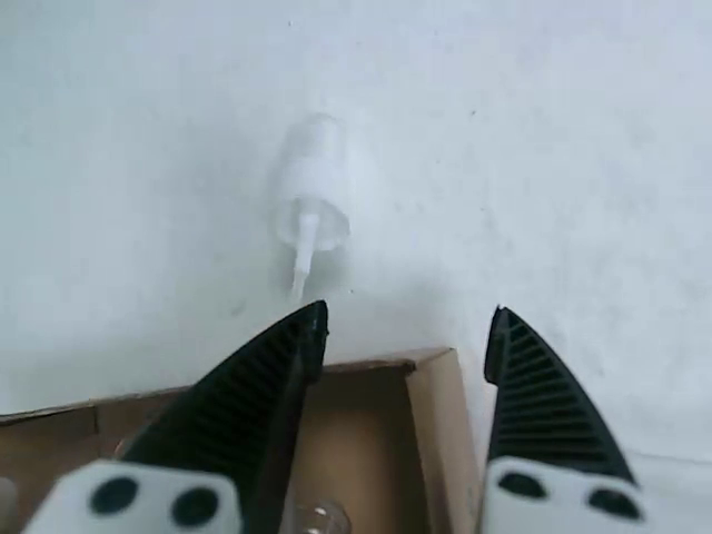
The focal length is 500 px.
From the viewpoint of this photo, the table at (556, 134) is 155 millimetres away.
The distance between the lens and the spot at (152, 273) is 214 millimetres.
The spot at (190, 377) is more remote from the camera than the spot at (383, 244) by 28 millimetres.
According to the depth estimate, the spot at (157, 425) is 90 millimetres from the camera.
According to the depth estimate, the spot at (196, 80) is 212 millimetres from the camera.
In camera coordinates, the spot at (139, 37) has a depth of 228 millimetres.
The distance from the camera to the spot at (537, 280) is 155 millimetres.
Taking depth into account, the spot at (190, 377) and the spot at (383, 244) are 96 millimetres apart.
